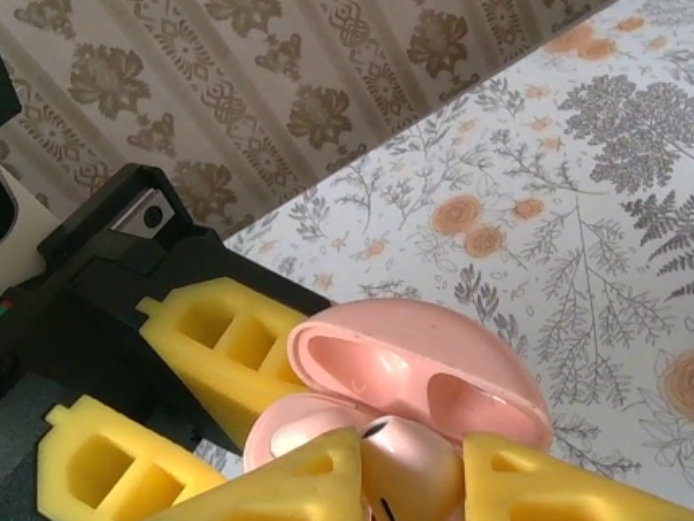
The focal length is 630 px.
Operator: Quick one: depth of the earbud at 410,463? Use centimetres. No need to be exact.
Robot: It's roughly 8 cm from the lens.
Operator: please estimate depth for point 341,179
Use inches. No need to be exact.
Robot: It's 23 in away.
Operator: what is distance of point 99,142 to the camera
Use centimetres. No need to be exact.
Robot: 60 cm or so.
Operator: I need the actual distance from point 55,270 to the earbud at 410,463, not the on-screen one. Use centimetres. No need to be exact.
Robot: 11 cm
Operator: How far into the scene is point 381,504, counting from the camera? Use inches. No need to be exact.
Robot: Somewhere near 3 in.
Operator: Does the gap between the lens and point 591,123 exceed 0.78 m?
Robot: Nope.
